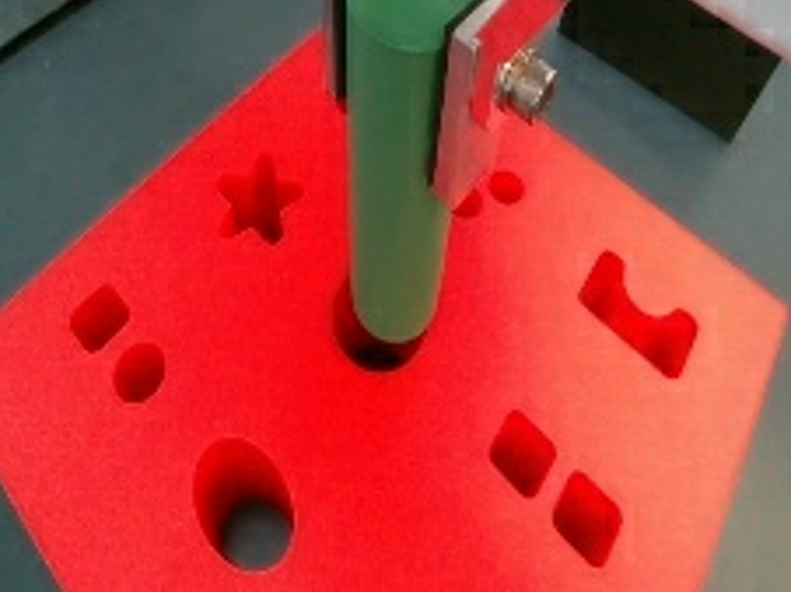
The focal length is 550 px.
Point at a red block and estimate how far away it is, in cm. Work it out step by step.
Pixel: (551, 474)
Opposite edges: (26, 291), (719, 522)
Apparent span = sqrt((719 - 26)**2 + (522 - 291)**2) = 730 px
Real span ~ 25.1 cm
Distance from the camera = focal length * real span / apparent span = 550 * 25.1 / 730 = 18.9 cm
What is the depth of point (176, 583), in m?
0.162
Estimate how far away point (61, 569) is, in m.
0.162
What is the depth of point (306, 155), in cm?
24.1
